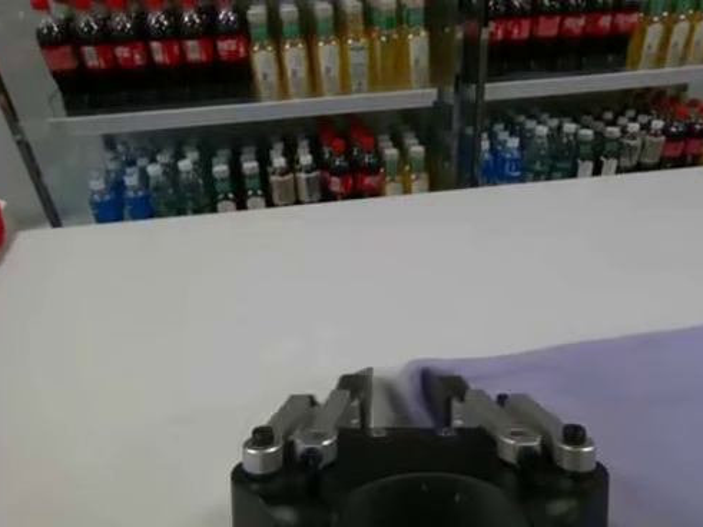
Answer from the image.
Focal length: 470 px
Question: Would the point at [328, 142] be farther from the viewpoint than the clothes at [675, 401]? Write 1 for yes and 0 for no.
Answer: 1

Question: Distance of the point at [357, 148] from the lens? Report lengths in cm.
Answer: 123.3 centimeters

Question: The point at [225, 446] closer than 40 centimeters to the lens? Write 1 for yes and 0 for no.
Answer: 1

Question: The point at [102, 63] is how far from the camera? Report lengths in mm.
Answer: 1053 millimeters

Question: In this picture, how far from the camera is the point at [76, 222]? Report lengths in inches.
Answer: 46.4 inches

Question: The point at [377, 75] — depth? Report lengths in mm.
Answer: 1154 millimeters

